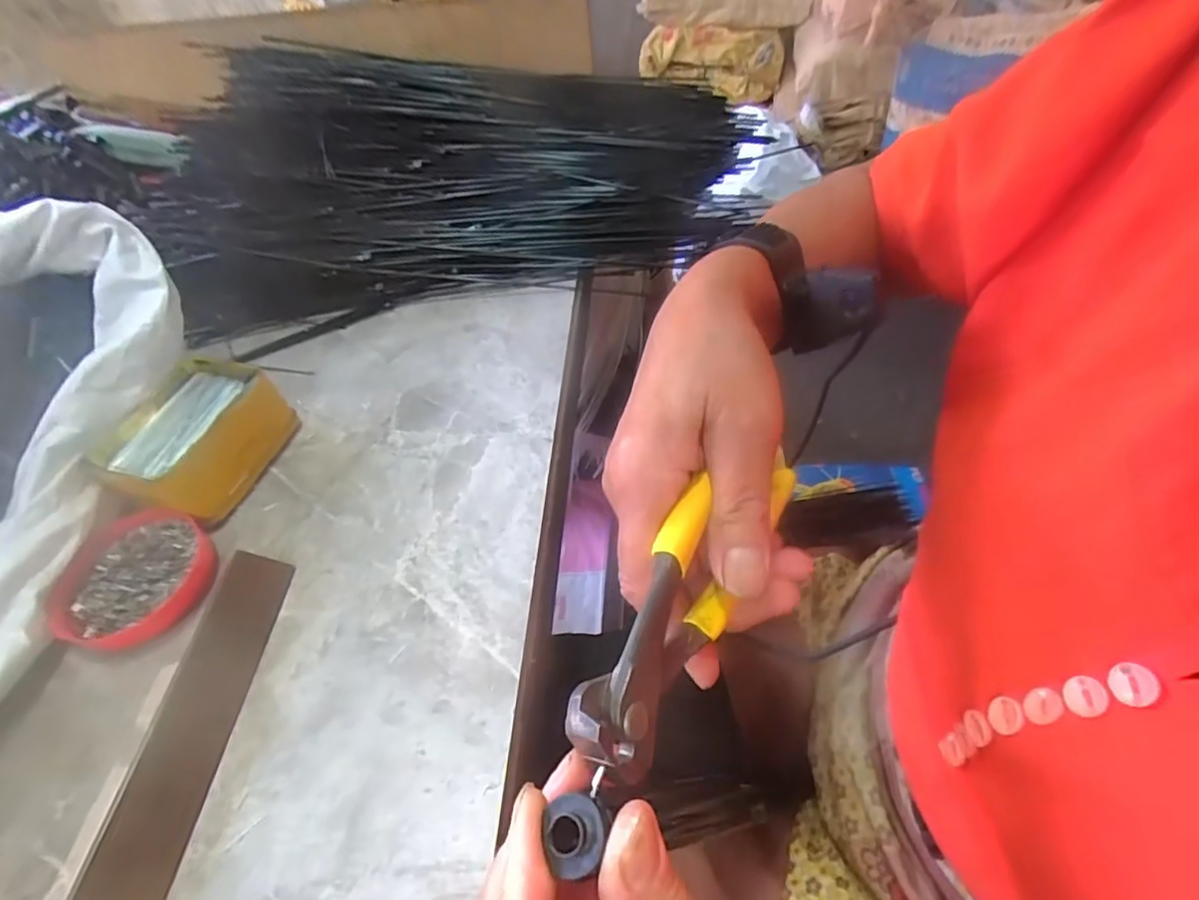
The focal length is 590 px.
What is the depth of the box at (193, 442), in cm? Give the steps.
Edge pixels: (265, 374), (138, 502)
Actual size ≈ 13.1 cm
Size in the image = √((265 − 138)² + (502 − 374)²) = 180 px
Depth = focal length × actual size / size in the image = 590 × 13.1 / 180 = 42.9 cm
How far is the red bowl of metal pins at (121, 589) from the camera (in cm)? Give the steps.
Edge pixels: (51, 633), (208, 534)
Actual size ≈ 12.0 cm
Size in the image = √((208 − 51)² + (633 − 534)²) = 186 px
Depth = focal length × actual size / size in the image = 590 × 12.0 / 186 = 38.1 cm
